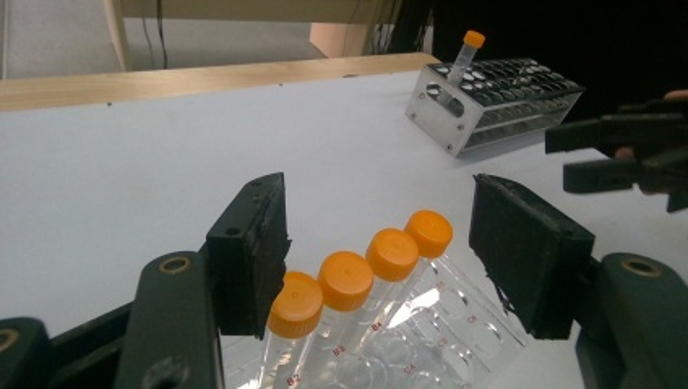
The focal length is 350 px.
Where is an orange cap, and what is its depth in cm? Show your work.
Pixel: (297, 305)
Edge pixels: (287, 338), (308, 275)
Apparent span = sqrt((308 - 287)^2 + (338 - 275)^2) = 66 px
Physical span: about 2.3 cm
Distance from the camera = focal length * physical span / apparent span = 350 * 2.3 / 66 = 12.2 cm
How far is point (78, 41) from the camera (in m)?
1.742
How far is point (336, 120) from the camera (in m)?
0.438
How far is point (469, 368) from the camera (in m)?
0.173
